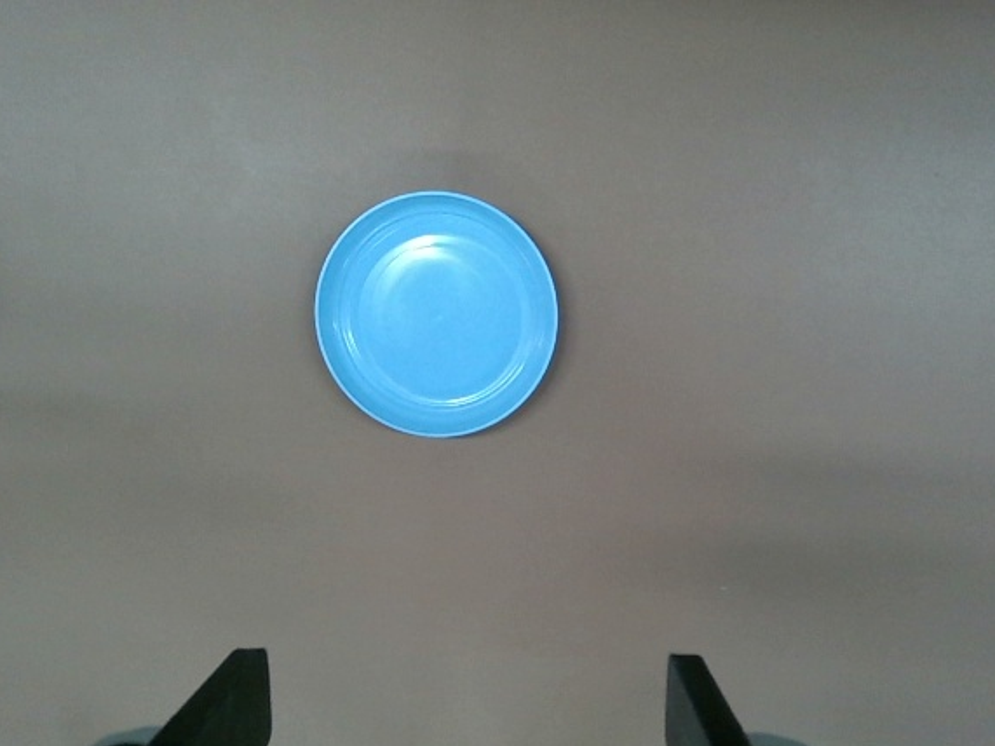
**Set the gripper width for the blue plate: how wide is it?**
Roughly 20 cm

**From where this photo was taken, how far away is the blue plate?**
Roughly 56 cm

